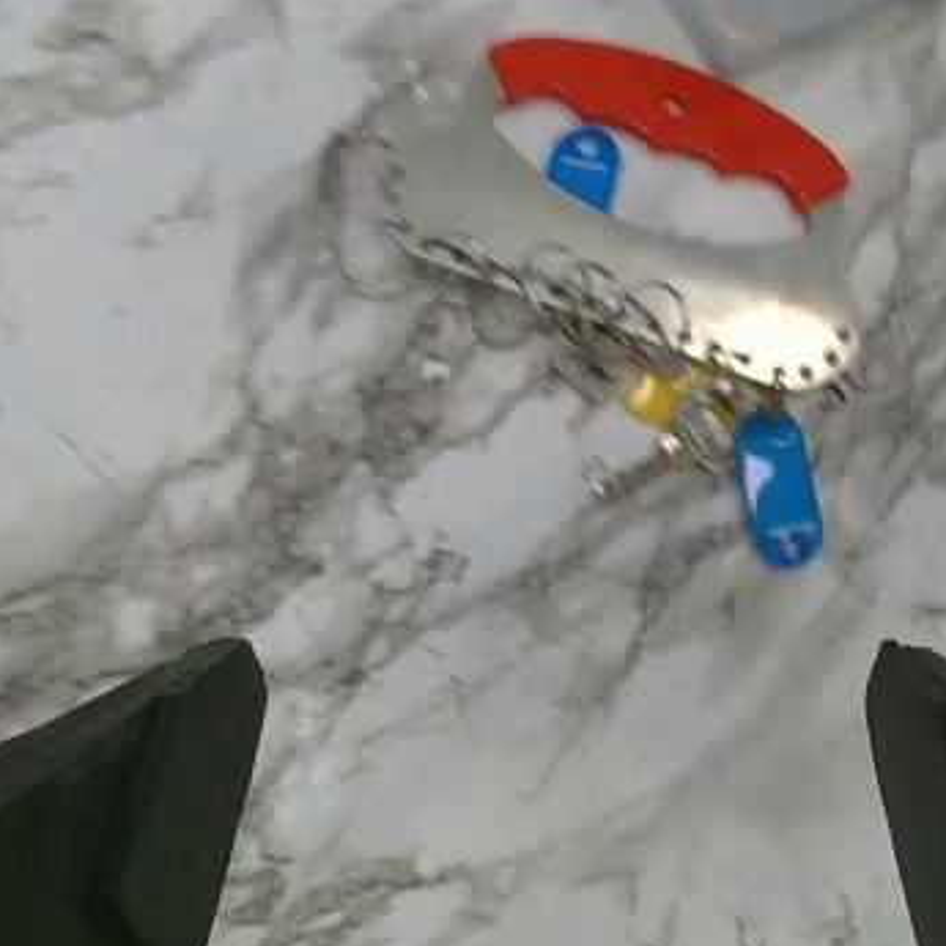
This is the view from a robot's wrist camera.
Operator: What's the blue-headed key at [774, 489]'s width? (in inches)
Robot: roughly 0.9 in
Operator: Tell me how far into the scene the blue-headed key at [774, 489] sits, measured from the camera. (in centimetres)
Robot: About 32.2 cm from the camera.
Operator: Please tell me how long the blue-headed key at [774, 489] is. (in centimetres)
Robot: It comes to about 4.7 cm.
